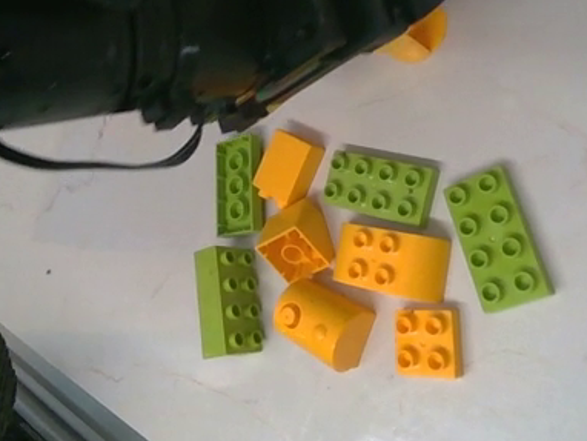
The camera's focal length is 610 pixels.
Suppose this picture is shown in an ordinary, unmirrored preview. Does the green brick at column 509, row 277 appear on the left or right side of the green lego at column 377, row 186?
right
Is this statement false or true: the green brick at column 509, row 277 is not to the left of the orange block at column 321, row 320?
true
